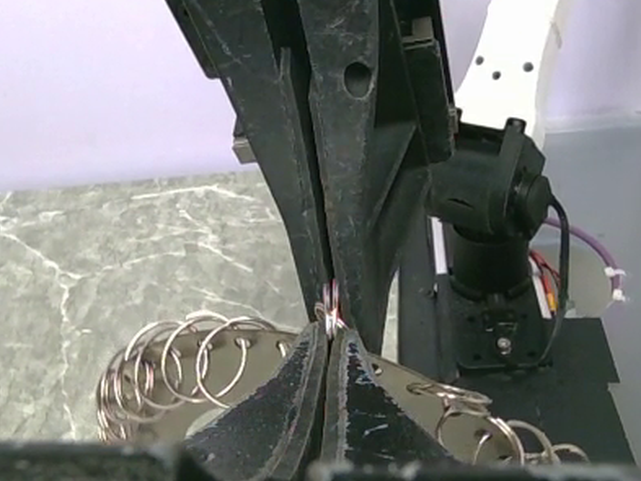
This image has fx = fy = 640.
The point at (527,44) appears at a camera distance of 43.3cm.
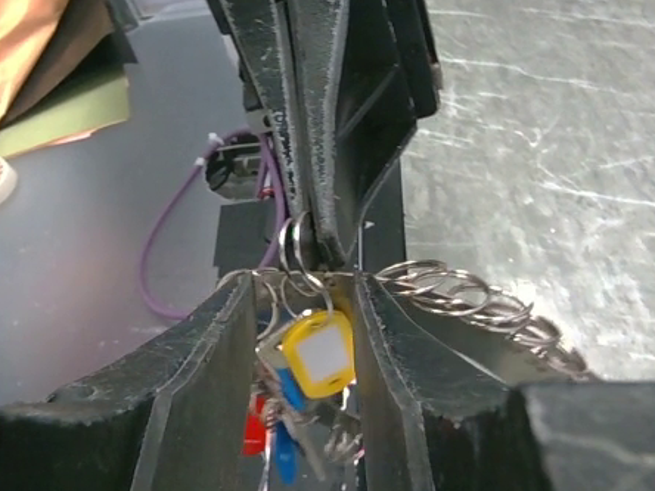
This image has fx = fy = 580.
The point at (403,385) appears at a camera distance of 7.8cm.
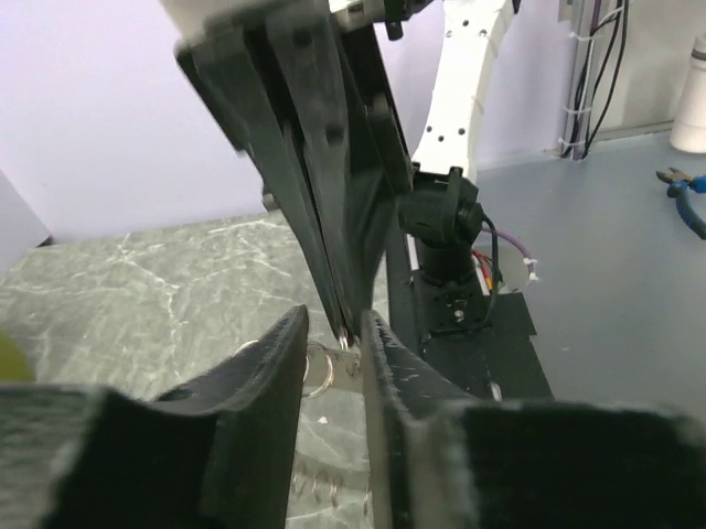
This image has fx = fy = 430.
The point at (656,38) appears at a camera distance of 68.9cm.
